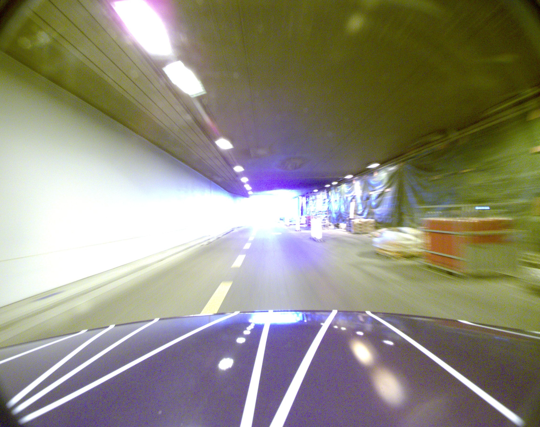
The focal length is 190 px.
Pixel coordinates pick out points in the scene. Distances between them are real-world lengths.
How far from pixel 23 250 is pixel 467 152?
1247cm

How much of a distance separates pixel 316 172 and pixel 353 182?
4306mm

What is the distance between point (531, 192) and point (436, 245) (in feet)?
11.7

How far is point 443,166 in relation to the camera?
25.9ft

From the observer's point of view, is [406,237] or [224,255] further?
[224,255]

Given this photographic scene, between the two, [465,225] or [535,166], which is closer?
[465,225]

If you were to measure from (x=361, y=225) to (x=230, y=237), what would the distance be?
9.19 meters

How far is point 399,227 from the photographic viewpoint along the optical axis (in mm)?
10307

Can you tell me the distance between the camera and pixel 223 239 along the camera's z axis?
44.0 feet

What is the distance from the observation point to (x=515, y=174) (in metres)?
5.52

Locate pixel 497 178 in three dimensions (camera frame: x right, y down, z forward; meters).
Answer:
(7.13, -1.16, 5.98)

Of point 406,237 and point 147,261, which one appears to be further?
point 147,261

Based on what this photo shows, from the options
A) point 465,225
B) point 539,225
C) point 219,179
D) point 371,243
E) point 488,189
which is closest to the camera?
point 465,225

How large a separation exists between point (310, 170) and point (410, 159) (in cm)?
541

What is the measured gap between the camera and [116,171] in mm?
5640

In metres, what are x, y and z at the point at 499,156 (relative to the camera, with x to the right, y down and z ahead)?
(7.14, -1.83, 5.92)

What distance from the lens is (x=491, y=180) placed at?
6131 millimetres

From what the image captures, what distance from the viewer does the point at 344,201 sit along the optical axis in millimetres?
17452

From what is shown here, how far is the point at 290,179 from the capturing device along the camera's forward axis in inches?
618

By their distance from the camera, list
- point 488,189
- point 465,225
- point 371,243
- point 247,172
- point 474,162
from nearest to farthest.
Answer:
point 465,225
point 488,189
point 474,162
point 371,243
point 247,172

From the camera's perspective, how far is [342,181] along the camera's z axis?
57.2 ft

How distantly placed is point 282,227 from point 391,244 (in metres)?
15.6

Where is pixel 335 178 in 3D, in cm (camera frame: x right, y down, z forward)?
(543, -315, 1599)
